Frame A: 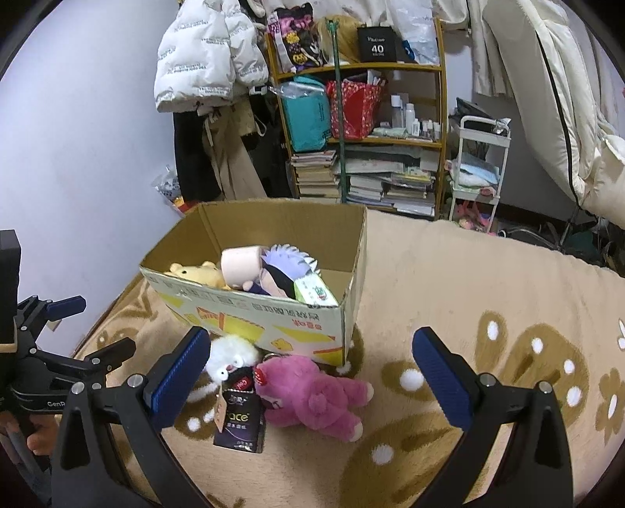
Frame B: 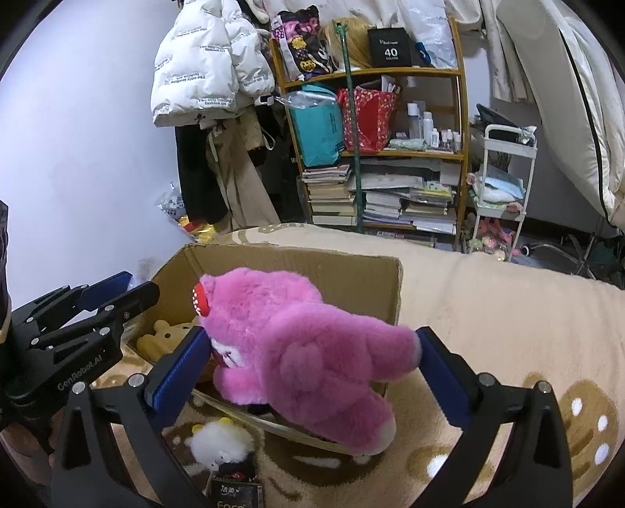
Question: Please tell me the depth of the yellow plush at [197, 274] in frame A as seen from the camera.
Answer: About 28.1 cm from the camera.

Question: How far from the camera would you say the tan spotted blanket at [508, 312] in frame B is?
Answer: The camera is 23.2 cm from the tan spotted blanket at [508, 312] in frame B.

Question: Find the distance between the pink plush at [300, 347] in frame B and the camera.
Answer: Its depth is about 8.3 cm.

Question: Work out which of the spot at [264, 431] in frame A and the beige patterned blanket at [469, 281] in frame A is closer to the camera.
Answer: The spot at [264, 431] in frame A is closest.

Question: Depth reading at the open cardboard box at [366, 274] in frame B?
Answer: Looks like 20.7 cm.

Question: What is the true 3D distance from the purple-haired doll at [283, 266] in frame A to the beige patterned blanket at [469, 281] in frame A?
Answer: approx 26.5 cm

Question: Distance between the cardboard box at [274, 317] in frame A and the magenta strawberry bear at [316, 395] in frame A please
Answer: It's about 7.8 cm.

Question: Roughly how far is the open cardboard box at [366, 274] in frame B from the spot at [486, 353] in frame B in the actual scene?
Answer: 17.6 cm or so.

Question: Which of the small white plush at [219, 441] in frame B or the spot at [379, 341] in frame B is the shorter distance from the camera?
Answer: The spot at [379, 341] in frame B is nearer.

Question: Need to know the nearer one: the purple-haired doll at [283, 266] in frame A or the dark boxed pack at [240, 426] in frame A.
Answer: The nearer one is the dark boxed pack.

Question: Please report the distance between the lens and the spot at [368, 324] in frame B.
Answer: Approximately 9.3 cm.

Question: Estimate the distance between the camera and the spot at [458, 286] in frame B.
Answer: It's 28.9 cm away.

